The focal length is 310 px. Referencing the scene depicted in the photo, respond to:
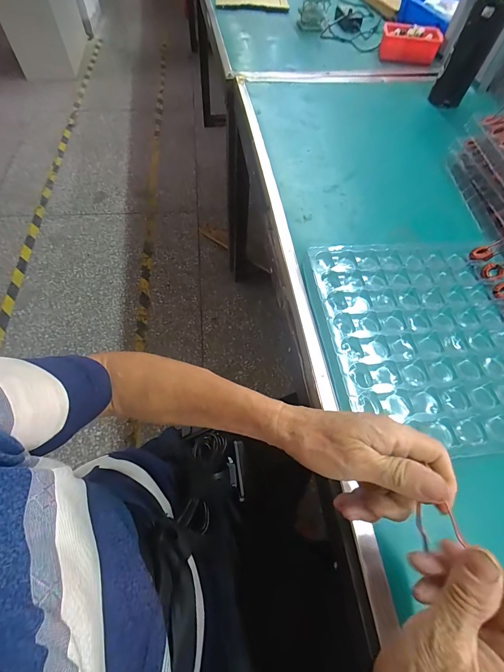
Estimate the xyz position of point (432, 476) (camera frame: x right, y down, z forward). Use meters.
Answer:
(0.118, 0.091, 0.211)

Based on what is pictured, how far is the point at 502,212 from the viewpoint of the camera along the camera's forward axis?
495 mm

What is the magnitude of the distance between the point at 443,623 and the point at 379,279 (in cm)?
34.5

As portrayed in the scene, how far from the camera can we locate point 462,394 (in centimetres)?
36.0

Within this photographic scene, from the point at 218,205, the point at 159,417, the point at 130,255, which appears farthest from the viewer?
the point at 218,205

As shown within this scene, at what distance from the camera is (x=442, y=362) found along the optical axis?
14.66 inches

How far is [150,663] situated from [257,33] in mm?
1336

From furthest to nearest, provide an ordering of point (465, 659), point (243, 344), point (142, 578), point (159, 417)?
point (243, 344)
point (159, 417)
point (142, 578)
point (465, 659)

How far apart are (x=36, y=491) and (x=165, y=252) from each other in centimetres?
128.4

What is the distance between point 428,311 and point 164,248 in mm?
1241

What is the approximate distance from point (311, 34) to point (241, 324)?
3.139 feet

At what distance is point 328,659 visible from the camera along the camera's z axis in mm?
342

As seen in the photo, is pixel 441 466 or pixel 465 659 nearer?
pixel 465 659

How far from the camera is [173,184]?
1571mm

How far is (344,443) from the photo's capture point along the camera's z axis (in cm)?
23.4

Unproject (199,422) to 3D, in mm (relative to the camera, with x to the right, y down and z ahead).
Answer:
(-53, 86, 315)

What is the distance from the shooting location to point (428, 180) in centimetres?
58.4

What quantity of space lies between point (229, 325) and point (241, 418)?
3.012 ft

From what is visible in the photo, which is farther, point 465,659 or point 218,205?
point 218,205

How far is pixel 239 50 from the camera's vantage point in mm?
906

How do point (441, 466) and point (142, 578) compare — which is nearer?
point (441, 466)

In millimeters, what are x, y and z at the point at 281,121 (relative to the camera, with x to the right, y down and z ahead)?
(63, -460, 643)

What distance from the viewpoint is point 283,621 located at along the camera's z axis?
368 mm
